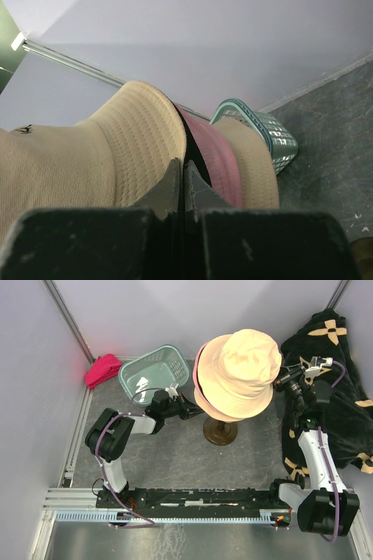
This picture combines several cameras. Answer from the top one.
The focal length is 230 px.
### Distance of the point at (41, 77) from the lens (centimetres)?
89.5 cm.

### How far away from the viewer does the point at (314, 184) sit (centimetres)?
50.6 cm or so.

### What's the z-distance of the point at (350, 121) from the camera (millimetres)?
Its depth is about 478 mm.

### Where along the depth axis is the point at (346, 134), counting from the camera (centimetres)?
The camera is 47.6 cm from the point at (346, 134).

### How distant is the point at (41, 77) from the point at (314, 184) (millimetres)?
That's roughly 1008 mm.

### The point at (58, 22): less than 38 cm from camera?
No

